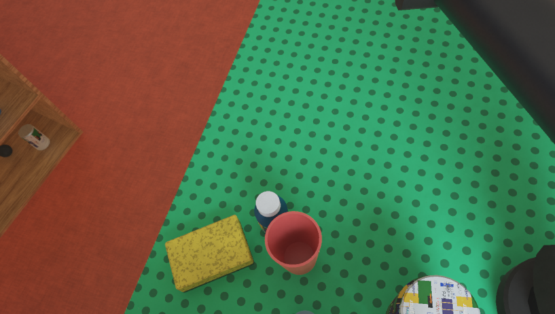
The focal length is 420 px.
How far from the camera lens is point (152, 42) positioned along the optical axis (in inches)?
82.58

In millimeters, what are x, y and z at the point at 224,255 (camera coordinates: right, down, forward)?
(-72, 135, 580)

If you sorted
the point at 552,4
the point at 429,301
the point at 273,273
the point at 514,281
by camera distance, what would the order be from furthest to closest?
the point at 273,273 → the point at 514,281 → the point at 429,301 → the point at 552,4

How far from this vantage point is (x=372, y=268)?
577 mm

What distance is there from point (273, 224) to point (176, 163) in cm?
132.3

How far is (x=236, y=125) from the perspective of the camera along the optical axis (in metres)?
0.70

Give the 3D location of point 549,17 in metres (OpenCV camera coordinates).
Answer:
(0.220, -0.113, 0.343)

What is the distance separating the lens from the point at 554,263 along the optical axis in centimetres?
41.2

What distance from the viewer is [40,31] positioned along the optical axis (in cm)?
223.3

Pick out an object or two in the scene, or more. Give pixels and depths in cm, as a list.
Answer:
- cup (294,241): 59.8 cm
- sponge (209,254): 58.4 cm

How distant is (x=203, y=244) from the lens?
590 mm

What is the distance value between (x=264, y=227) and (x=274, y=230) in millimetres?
36

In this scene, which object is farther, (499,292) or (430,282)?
(499,292)

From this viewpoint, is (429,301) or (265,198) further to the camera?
(265,198)

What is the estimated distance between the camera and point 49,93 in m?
2.03

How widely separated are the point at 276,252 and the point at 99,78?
178.6 cm

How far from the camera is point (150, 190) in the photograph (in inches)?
68.23

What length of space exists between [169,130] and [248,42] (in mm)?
1153
